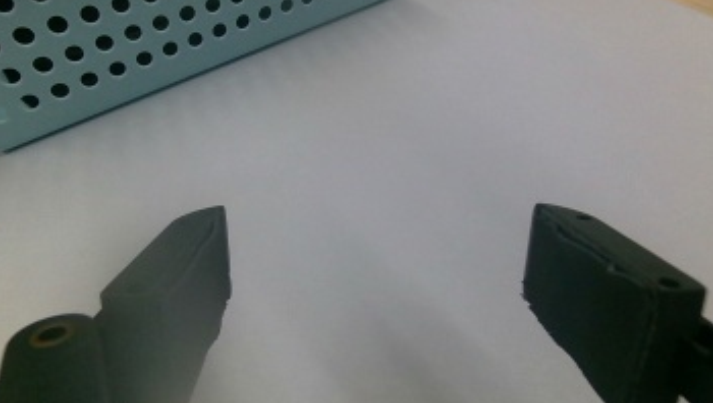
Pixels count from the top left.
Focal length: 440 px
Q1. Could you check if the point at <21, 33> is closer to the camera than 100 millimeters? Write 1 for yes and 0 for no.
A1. 0

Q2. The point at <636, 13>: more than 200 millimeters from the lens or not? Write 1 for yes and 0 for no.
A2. 1

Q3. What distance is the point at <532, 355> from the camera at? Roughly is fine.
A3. That's 159 millimeters.

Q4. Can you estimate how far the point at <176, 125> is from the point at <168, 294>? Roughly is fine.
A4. Around 195 millimeters, point to point.

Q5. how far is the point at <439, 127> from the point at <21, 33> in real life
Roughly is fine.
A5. About 204 millimeters.

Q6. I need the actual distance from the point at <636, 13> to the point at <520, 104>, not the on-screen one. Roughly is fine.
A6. They're about 128 millimeters apart.

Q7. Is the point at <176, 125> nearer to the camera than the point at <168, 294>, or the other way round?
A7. the point at <168, 294>

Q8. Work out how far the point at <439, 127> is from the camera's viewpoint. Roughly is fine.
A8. I'd say 233 millimeters.

